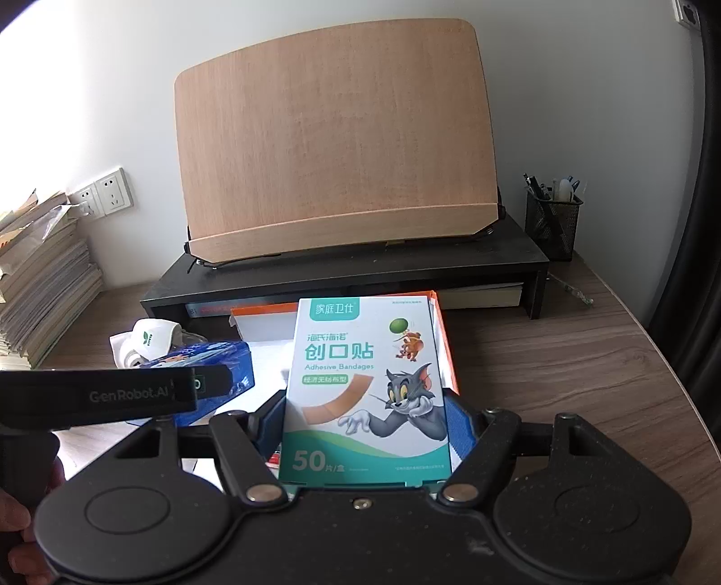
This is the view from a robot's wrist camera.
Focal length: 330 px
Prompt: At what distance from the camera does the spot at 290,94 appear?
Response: about 32.8 centimeters

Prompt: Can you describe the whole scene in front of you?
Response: I'm looking at a wood-grain desk against a pale wall, with a large wooden board standing on a low black riser. A stack of papers is on the left, a black mesh pen holder is on the right, and a blue package sits near an open white and orange box. In the foreground, my gripper has a white and teal box with cartoon characters on it.

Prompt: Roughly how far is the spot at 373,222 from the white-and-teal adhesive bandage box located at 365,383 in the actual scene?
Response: about 26.7 centimeters

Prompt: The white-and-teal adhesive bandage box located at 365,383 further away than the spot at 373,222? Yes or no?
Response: no

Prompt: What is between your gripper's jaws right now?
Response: A box of adhesive bandages.

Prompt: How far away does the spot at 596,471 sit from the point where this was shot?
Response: about 5.4 centimeters

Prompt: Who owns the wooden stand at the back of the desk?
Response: I can't tell from the photo.

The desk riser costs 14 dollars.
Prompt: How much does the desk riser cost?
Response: The desk riser costs 14 dollars.

